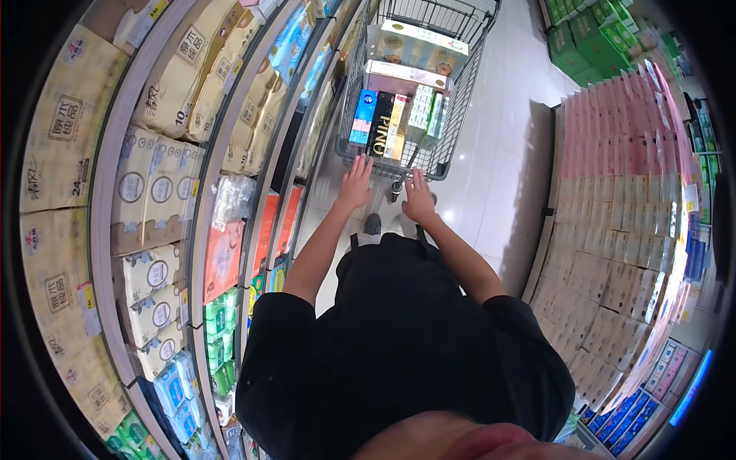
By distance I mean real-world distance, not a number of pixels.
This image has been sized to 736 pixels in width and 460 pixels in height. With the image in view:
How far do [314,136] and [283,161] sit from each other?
26.7 cm

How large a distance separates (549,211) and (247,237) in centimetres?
184.6

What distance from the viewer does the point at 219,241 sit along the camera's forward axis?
61.4 cm

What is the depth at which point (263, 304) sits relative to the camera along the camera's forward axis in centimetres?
33.3

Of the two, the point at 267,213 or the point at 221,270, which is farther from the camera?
the point at 267,213

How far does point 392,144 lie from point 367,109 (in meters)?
0.187

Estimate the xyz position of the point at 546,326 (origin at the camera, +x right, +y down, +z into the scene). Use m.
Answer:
(1.135, 0.640, 1.110)

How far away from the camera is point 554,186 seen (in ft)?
4.344

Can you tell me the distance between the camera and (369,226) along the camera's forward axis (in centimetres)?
141.6

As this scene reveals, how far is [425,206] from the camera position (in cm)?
59.9

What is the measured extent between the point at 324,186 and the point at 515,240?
136.7 centimetres

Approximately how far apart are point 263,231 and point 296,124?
1.637 feet

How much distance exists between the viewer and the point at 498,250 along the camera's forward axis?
1512 mm

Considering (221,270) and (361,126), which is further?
(361,126)

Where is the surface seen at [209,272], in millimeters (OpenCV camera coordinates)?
(-483, 136, 579)

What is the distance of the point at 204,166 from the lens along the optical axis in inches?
16.55

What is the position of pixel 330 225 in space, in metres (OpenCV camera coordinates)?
(-0.091, -0.004, 0.532)

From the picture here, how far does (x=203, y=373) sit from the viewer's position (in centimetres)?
47.7

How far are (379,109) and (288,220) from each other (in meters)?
0.707

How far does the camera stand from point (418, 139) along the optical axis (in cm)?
89.8

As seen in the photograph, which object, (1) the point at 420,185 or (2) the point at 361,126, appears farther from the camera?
(2) the point at 361,126
